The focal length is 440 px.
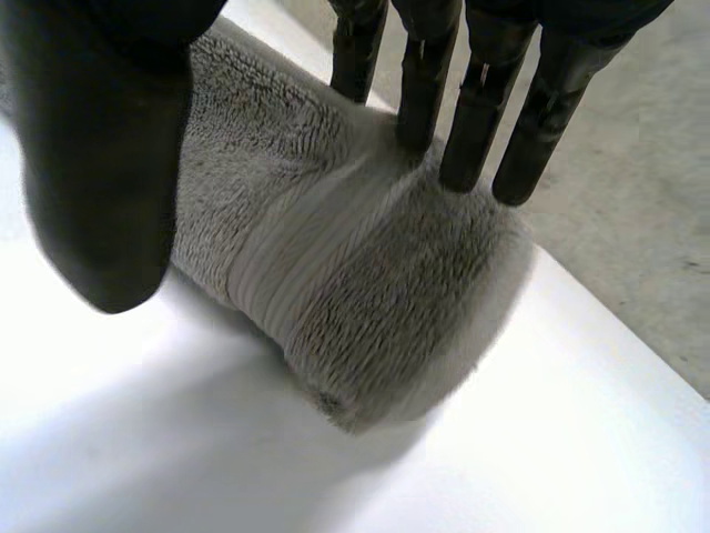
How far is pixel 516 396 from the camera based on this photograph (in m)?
0.306

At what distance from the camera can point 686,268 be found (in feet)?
1.748

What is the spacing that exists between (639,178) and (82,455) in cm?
63.0

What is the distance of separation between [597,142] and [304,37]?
0.523 meters

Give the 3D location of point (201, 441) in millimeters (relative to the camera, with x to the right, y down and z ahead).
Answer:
(-57, 68, 166)

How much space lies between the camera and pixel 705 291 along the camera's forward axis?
525 millimetres

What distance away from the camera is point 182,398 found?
0.173 m

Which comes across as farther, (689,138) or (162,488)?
(689,138)

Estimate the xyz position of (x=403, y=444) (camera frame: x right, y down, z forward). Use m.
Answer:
(0.026, 0.091, 0.218)

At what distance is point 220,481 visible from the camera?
6.27 inches

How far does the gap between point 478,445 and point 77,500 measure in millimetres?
197

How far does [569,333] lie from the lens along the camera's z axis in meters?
0.453

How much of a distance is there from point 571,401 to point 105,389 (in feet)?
1.115

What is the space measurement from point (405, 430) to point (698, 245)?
0.502m

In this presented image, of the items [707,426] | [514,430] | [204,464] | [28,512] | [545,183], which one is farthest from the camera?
[545,183]

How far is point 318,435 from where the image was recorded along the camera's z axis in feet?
0.640

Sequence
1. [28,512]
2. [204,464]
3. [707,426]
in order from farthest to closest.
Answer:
1. [707,426]
2. [204,464]
3. [28,512]

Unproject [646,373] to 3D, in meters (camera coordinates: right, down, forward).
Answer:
(0.338, 0.127, 0.495)

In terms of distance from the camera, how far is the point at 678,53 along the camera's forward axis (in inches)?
19.95

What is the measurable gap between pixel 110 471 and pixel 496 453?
0.202 metres

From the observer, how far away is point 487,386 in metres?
0.294

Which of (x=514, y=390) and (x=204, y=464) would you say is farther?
(x=514, y=390)

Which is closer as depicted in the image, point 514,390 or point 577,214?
point 514,390
